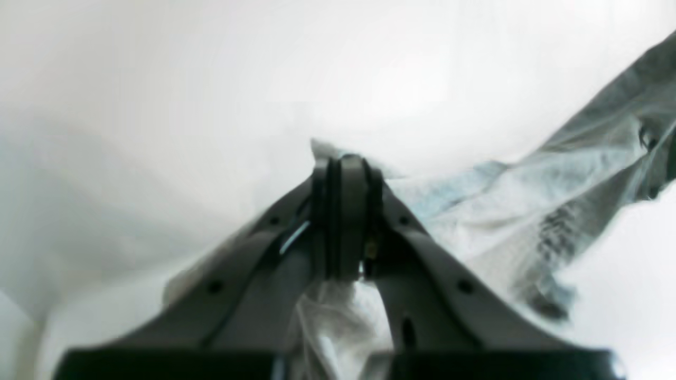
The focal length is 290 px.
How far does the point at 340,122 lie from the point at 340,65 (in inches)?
3.81

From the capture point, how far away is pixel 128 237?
21.34 inches

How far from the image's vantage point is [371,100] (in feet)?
1.69

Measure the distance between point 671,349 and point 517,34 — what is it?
1.663 ft

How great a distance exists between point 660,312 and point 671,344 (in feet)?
0.15

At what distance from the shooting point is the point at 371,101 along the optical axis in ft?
1.69

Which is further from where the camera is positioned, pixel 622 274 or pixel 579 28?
pixel 579 28

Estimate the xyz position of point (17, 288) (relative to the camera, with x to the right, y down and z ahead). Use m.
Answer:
(-0.618, 0.181, 0.529)

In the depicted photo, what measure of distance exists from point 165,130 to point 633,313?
2.337 feet

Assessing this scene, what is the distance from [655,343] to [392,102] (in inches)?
18.96

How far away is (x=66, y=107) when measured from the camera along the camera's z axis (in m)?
0.41

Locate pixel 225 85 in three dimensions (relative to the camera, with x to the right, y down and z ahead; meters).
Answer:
(-0.188, -0.172, 0.456)

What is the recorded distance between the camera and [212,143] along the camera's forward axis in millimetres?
495

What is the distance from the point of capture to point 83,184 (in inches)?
18.61

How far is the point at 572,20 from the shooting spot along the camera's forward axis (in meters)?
0.52

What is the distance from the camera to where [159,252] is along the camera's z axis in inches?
22.73

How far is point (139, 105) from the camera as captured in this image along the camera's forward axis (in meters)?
0.44

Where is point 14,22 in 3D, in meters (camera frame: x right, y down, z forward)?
(-0.432, -0.224, 0.363)

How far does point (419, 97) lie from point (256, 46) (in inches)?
11.57
